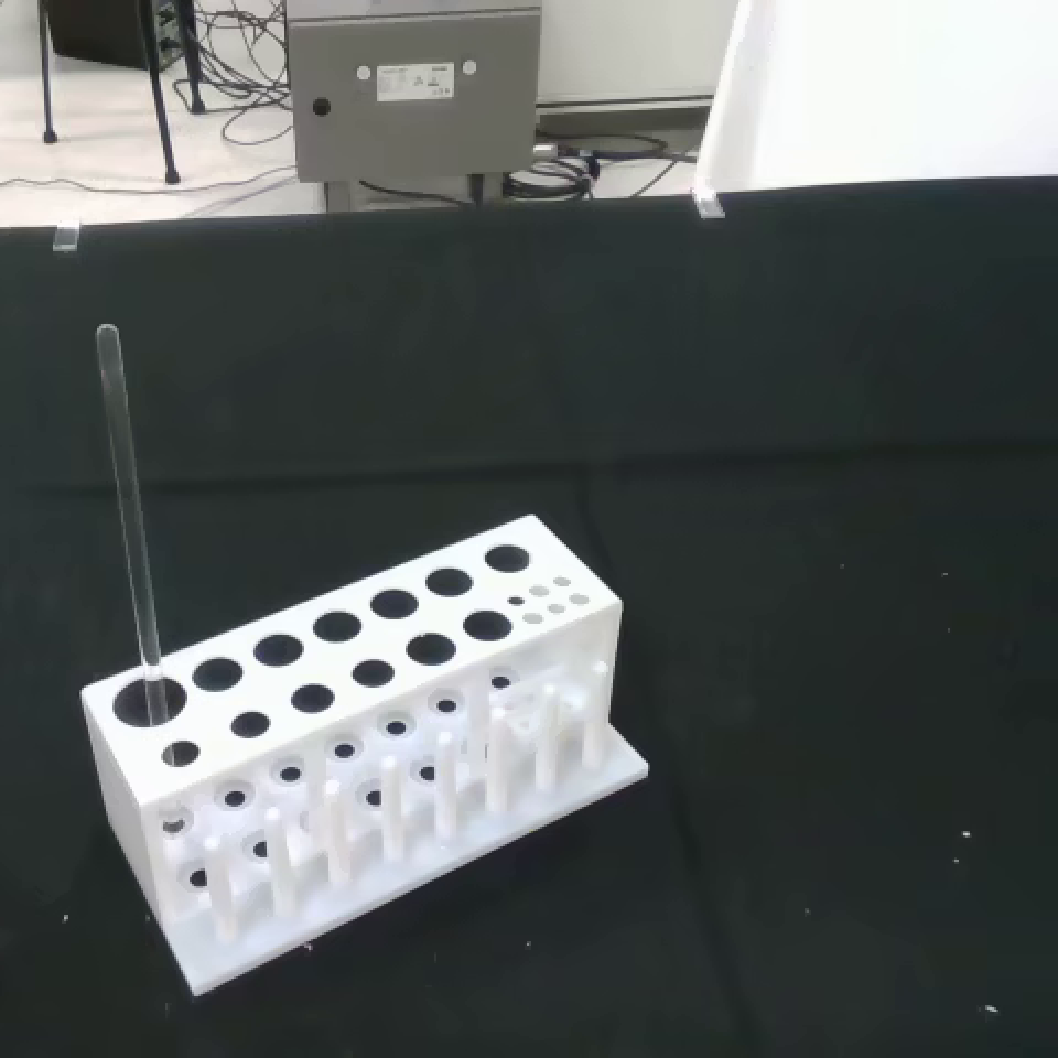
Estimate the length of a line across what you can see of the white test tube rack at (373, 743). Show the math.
True size ≈ 13.3 cm
Edge pixels: (311, 601), (441, 873)
Size in the image = √((441 - 311)² + (873 - 601)²) = 301 px
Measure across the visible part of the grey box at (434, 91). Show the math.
True size ≈ 40.6 cm
Edge pixels: (292, 91), (534, 91)
Size in the image = 534 - 292 = 242 px
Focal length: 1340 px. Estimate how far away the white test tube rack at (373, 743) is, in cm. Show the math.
Depth = focal length × true size / size in the image = 1340 × 13.3 / 301 = 59.2 cm
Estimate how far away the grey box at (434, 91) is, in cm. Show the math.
Depth = focal length × true size / size in the image = 1340 × 40.6 / 242 = 224.8 cm
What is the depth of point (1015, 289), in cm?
95.3
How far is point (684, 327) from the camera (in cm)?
93.1
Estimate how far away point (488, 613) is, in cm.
59.6
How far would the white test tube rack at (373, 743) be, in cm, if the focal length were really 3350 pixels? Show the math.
Depth = focal length × true size / size in the image = 3350 × 13.3 / 301 = 148.0 cm
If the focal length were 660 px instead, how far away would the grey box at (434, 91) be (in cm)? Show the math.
Depth = focal length × true size / size in the image = 660 × 40.6 / 242 = 110.7 cm
